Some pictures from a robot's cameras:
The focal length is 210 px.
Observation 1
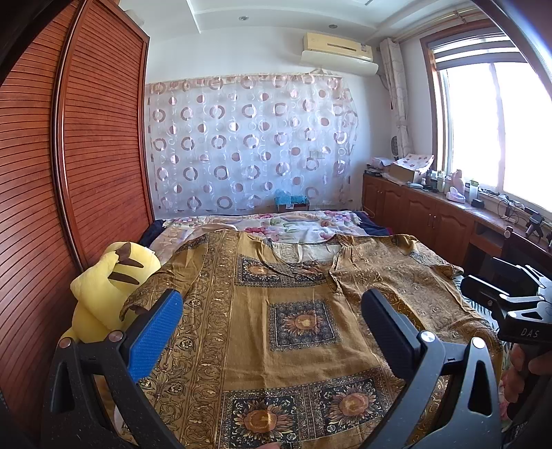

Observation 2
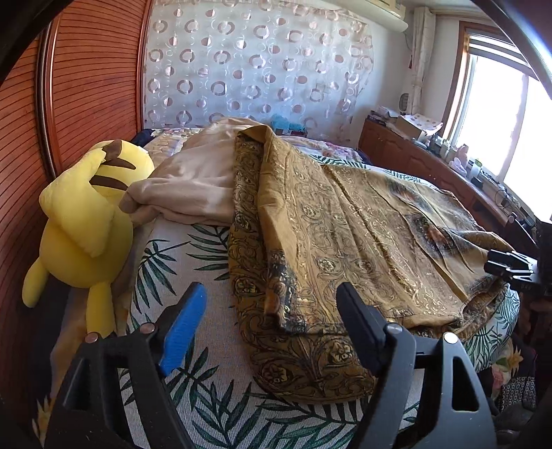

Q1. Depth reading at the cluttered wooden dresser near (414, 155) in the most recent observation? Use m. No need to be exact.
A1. 1.4 m

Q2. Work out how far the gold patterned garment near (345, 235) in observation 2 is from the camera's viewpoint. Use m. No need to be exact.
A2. 0.2 m

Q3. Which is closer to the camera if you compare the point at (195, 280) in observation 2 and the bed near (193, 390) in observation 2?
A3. the bed near (193, 390) in observation 2

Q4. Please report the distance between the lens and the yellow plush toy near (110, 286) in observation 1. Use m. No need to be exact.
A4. 0.4 m

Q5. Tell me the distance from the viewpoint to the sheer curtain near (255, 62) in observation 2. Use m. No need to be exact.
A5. 1.4 m

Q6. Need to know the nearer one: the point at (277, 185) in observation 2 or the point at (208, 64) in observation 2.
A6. the point at (277, 185) in observation 2

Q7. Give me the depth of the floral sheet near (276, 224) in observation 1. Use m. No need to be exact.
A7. 1.3 m

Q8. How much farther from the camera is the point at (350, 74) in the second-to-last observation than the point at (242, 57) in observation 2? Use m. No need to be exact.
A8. 0.3 m

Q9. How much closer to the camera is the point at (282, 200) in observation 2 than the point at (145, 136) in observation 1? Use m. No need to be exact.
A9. 1.5 m

